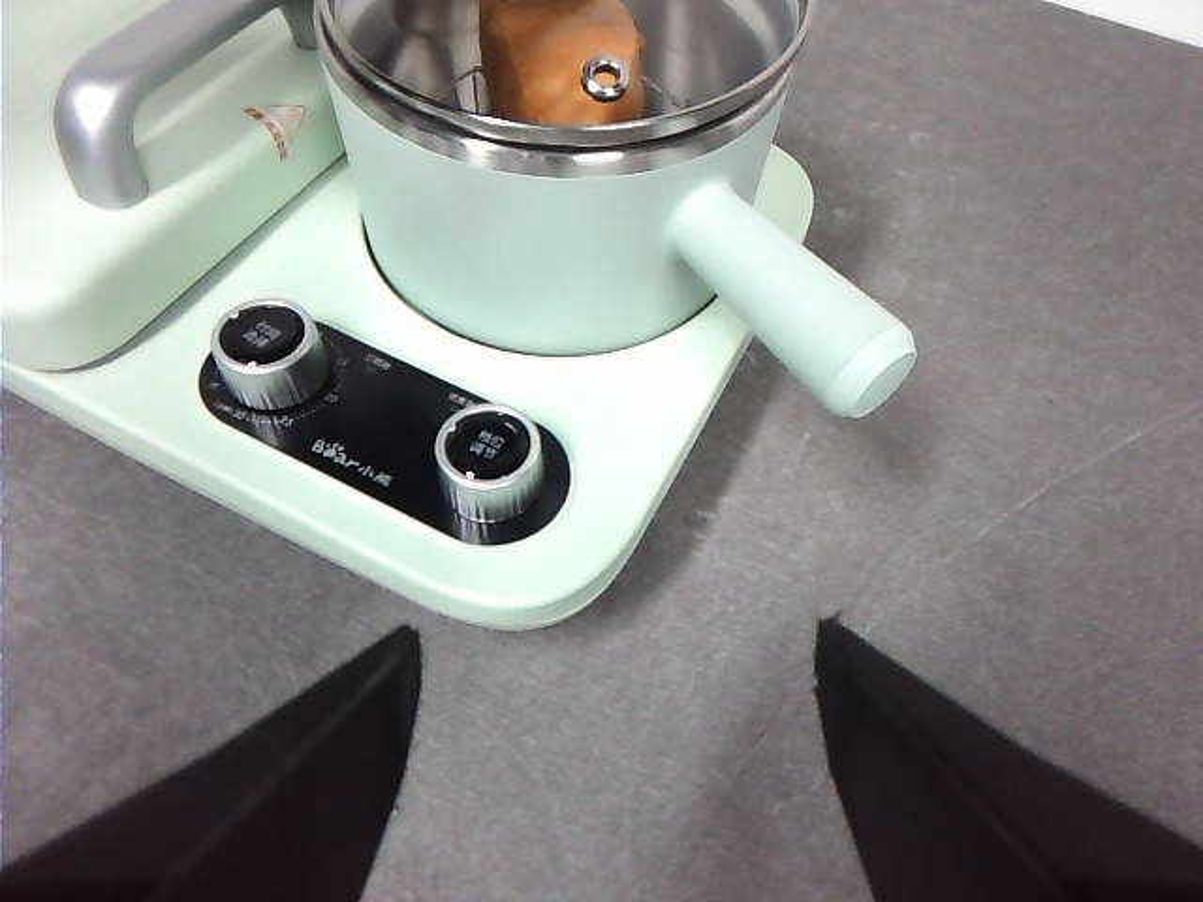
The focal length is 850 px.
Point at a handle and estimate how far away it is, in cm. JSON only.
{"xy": [790, 303], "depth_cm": 24.7}
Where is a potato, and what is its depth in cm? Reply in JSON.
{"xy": [561, 57], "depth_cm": 28.3}
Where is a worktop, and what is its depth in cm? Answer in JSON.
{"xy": [1053, 472], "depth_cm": 36.5}
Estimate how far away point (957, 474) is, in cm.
36.2
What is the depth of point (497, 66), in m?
0.298
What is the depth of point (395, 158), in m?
0.260
